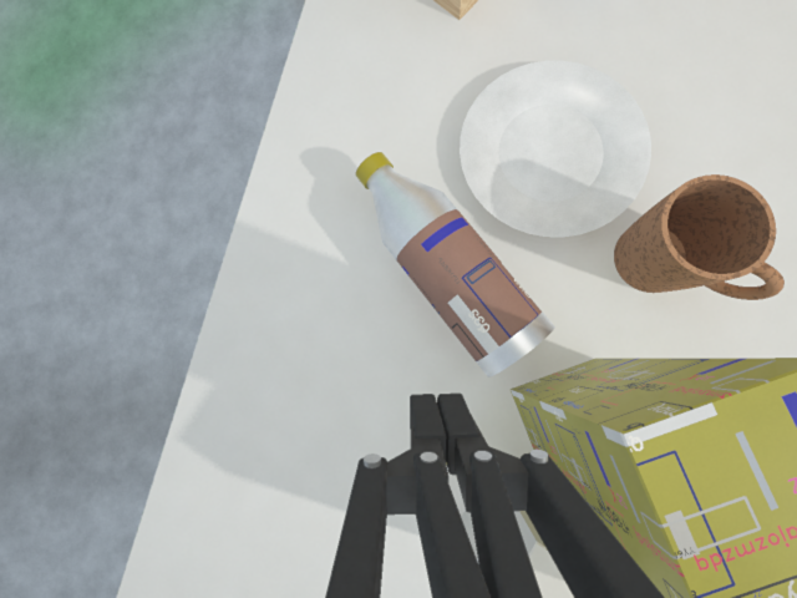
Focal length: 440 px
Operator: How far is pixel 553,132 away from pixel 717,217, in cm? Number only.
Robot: 14.8
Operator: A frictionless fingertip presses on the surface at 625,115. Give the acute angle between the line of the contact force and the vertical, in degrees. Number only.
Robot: 14
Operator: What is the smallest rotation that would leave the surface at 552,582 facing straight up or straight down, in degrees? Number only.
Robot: 0
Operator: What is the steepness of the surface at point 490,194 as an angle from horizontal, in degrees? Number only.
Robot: 14
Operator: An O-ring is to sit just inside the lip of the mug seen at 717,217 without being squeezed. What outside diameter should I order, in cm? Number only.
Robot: 6.3
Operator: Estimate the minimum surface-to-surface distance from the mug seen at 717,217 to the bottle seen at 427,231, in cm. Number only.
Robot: 7.7
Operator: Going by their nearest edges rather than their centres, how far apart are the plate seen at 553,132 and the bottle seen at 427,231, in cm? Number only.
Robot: 2.7
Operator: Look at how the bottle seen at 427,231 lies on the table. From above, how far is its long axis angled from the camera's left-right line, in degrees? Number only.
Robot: 53
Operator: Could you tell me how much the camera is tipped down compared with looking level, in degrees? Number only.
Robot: 81
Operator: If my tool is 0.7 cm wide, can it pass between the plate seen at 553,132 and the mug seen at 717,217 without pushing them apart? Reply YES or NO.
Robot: YES.
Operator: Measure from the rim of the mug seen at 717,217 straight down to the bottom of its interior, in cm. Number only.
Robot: 8.7
